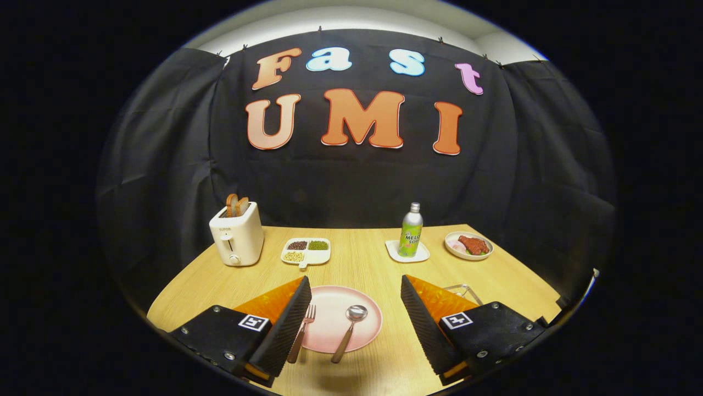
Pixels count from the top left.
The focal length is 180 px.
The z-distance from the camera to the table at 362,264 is 0.503 meters.
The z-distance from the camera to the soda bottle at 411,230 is 0.490 meters.
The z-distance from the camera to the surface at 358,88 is 0.626 meters.
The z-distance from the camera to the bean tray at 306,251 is 0.529 meters.
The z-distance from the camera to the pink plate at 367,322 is 0.286 meters.
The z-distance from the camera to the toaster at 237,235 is 0.396 meters.
